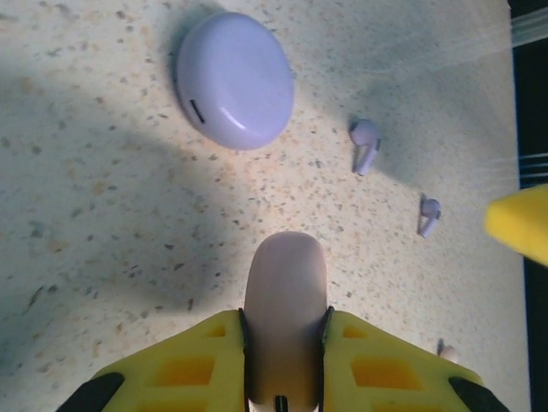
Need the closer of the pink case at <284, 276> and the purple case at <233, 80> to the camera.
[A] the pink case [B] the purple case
A
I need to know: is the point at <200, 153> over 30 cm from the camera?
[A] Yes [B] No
B
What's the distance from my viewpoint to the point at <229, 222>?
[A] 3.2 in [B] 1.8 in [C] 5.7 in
C
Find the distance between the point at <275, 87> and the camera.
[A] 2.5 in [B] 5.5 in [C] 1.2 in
B
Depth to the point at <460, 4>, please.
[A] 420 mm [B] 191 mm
A
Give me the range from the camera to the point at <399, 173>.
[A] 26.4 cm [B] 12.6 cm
A
